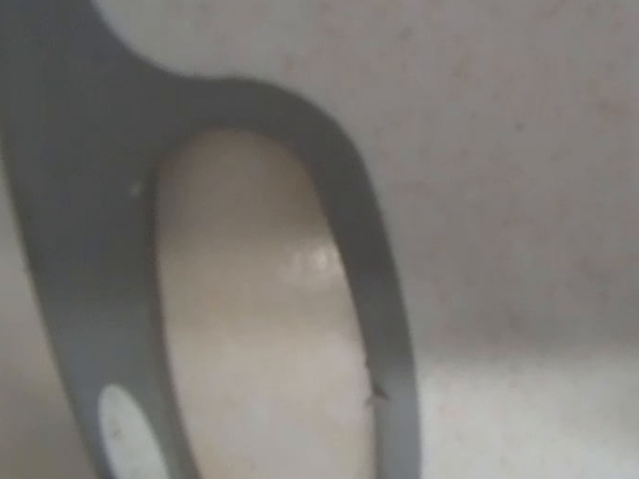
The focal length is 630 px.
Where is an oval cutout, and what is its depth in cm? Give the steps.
Pixel: (260, 314)
Endpoints: (173, 384), (362, 349)
Span in the image = √((362 − 173)² + (384 − 349)²) = 192 px
Physical span ≈ 2.5 cm
Depth = focal length × physical span ÷ span in the image = 630 × 2.5 ÷ 192 = 8.2 cm
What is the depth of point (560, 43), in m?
0.066
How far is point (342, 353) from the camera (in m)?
0.083
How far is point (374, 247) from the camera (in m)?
0.075
